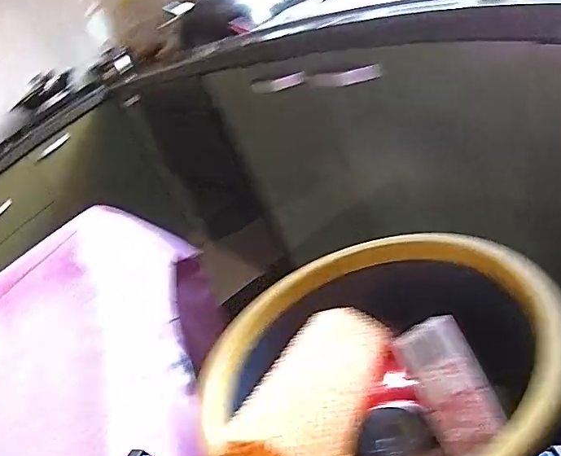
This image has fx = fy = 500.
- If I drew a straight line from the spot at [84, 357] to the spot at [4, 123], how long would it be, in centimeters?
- 211.9cm
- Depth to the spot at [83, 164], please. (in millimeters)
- 1810mm
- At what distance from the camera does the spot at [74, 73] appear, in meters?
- 2.108m
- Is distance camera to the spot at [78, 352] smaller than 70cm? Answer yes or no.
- yes
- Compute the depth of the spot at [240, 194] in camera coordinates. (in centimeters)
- 132.7cm
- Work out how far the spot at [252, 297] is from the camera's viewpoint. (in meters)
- 1.531m
